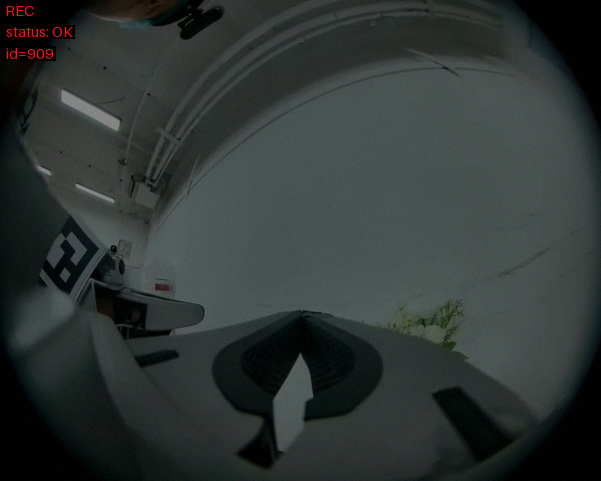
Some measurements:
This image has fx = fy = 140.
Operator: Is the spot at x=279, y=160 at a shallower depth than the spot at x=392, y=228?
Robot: No.
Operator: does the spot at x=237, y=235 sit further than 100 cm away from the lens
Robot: No.
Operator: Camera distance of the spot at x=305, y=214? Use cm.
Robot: 49.4
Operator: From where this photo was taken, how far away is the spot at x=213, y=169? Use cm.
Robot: 111.4
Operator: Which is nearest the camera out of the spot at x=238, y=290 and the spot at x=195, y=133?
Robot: spot at x=238, y=290
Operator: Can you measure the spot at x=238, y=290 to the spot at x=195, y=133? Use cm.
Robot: 270.4
